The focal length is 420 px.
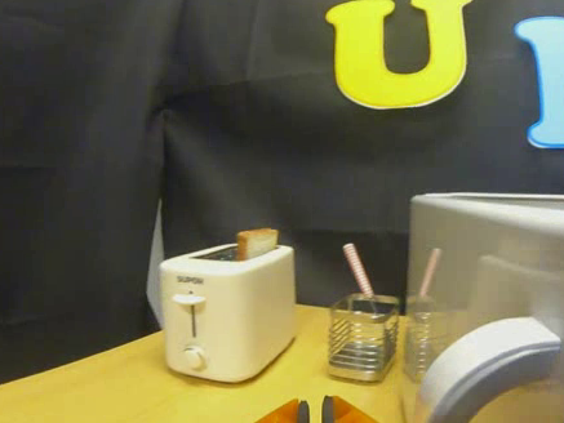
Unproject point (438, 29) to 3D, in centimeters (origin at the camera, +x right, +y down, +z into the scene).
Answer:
(29.0, -41.1, 70.8)

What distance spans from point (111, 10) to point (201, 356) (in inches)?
35.54

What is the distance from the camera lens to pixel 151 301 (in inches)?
38.47

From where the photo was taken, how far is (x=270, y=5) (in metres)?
0.907

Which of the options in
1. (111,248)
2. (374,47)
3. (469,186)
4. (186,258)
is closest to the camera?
(186,258)

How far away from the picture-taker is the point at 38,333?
728 millimetres

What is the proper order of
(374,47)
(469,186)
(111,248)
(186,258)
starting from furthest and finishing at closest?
(111,248)
(374,47)
(469,186)
(186,258)

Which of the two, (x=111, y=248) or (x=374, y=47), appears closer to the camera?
(x=374, y=47)

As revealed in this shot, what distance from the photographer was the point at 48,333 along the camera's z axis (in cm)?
74.8

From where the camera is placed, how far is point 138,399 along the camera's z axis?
0.427 meters

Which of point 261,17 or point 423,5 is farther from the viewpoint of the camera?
point 261,17

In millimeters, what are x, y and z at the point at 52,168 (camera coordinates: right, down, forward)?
(-473, -107, 777)

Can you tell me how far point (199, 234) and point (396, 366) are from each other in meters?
0.611

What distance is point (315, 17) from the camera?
33.26 inches

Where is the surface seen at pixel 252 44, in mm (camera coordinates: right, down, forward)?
(-76, -445, 913)

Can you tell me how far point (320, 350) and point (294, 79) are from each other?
61.7 centimetres

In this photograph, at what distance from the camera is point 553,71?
23.22 inches

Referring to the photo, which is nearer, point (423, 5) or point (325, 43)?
point (423, 5)

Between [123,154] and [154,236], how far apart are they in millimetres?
240

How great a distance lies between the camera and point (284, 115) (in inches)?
33.98

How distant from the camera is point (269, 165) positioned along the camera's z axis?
884mm

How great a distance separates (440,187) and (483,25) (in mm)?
376

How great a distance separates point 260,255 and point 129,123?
1.946 ft
